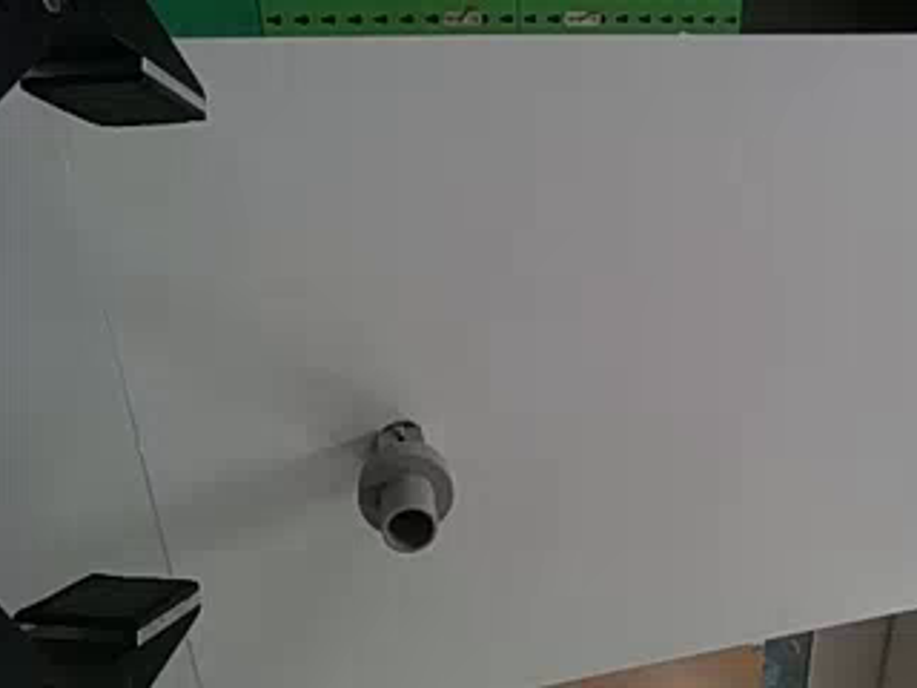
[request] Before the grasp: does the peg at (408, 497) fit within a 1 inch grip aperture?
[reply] No.
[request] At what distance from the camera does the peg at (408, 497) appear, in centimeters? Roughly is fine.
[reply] 41
